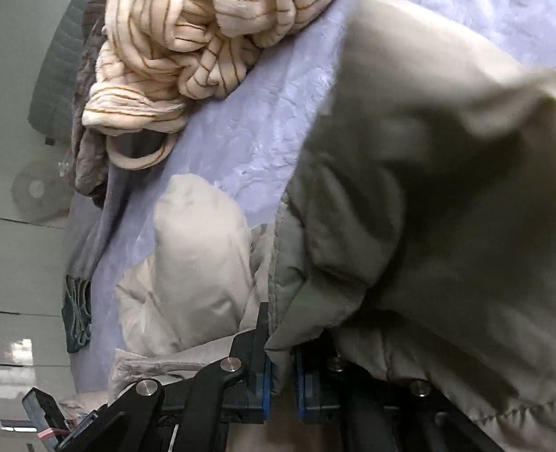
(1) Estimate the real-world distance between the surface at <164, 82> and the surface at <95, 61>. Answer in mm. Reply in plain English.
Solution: Straight-line distance, the surface at <164, 82> to the surface at <95, 61>: 113 mm.
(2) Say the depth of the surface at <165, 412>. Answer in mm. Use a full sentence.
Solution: The surface at <165, 412> has a depth from the camera of 57 mm.
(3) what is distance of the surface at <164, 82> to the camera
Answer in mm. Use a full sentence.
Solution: The distance between the lens and the surface at <164, 82> is 297 mm.
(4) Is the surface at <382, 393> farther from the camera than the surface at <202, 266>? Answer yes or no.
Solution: no
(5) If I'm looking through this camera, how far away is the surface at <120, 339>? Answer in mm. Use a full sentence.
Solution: Seen from the camera, the surface at <120, 339> lies at a depth of 424 mm.
